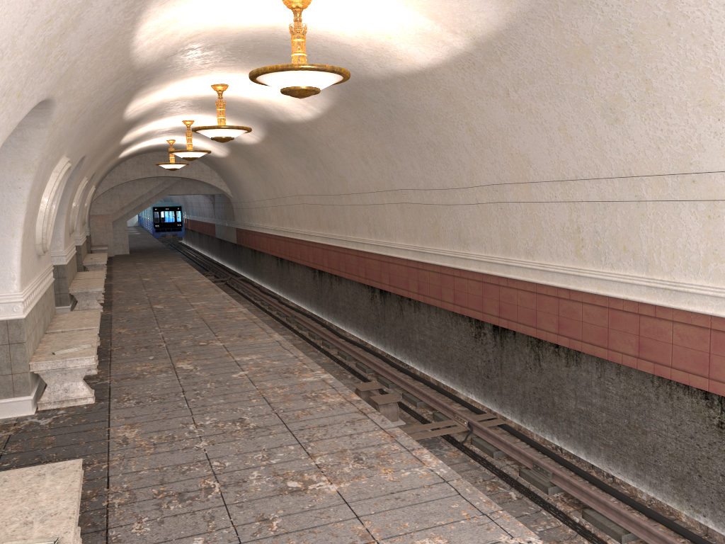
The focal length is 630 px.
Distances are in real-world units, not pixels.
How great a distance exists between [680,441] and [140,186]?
22.6 meters

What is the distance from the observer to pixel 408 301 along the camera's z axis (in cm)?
1124

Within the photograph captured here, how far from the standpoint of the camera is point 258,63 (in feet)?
29.5

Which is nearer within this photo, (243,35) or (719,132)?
(719,132)

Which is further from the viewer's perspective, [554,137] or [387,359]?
[387,359]

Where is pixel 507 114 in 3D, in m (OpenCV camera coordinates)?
(1.59, -1.73, 6.91)

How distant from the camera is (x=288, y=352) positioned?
27.9ft

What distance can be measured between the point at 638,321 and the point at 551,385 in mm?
1776

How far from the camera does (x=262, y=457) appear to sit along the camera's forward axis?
505 centimetres

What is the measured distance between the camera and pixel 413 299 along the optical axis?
11.0m

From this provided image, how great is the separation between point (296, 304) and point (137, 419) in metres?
12.1

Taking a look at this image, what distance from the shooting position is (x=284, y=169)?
1612 centimetres

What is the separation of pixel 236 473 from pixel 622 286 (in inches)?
161

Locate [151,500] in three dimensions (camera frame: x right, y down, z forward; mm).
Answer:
(-1465, 1588, 4366)

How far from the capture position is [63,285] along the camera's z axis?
11713 mm

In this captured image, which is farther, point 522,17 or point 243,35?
point 243,35

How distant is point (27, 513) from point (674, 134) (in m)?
5.30

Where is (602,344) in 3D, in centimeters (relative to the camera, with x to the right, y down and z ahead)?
(253, 76, 661)

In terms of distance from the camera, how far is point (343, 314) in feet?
47.7

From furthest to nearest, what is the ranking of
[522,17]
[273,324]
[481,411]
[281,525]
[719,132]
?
[273,324], [481,411], [522,17], [719,132], [281,525]

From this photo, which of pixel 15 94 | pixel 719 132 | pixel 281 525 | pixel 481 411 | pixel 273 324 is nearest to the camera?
pixel 15 94

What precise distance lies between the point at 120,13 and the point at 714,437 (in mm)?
5941

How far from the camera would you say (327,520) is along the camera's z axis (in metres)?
4.03
